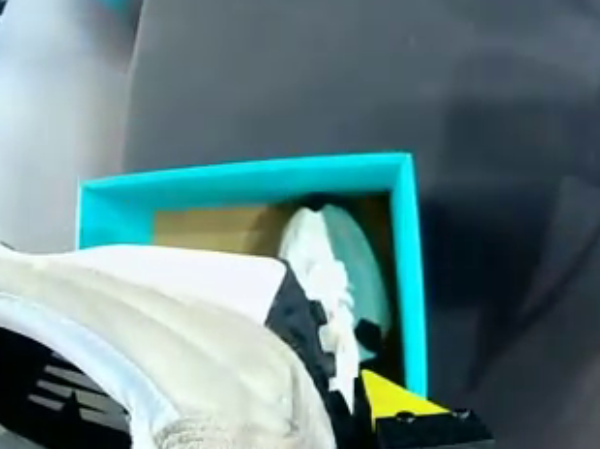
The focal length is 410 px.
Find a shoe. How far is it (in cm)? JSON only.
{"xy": [324, 246], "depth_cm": 37.3}
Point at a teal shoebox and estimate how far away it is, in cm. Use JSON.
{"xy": [246, 217], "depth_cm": 45.4}
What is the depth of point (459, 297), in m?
0.43
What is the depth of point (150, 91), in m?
0.50
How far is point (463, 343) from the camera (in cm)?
42.1
